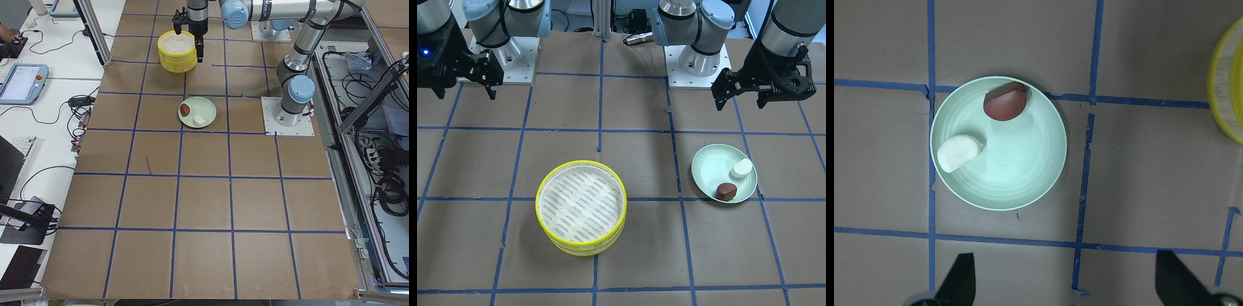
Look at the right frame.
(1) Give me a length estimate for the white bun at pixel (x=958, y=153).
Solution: The longest measurement of the white bun at pixel (x=958, y=153) is around 6.2 cm.
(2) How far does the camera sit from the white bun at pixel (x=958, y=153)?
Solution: The estimated depth of the white bun at pixel (x=958, y=153) from the camera is 41.3 cm.
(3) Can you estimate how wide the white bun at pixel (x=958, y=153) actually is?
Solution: The white bun at pixel (x=958, y=153) is approximately 4.1 cm in width.
